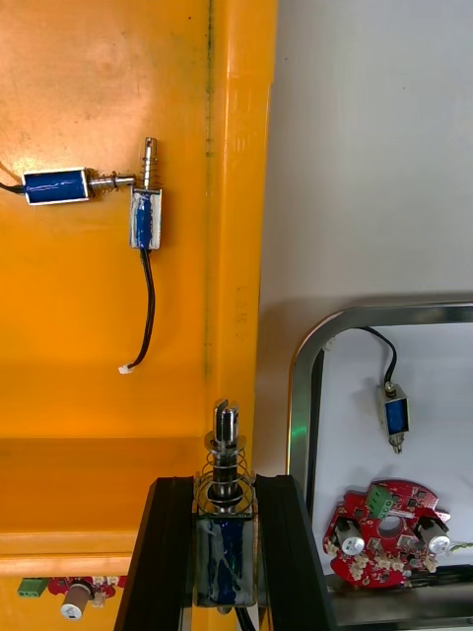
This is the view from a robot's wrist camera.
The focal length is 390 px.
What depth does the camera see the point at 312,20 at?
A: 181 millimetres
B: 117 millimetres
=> A
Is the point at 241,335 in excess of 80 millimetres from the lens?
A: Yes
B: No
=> A
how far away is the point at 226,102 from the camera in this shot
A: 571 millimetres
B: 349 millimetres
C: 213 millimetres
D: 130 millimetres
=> D
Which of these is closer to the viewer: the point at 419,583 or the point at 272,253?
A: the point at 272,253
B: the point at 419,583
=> A
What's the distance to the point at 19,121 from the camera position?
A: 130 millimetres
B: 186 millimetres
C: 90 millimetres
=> B
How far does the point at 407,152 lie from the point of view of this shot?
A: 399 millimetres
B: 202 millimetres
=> B
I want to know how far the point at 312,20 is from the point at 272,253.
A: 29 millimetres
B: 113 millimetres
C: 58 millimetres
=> B
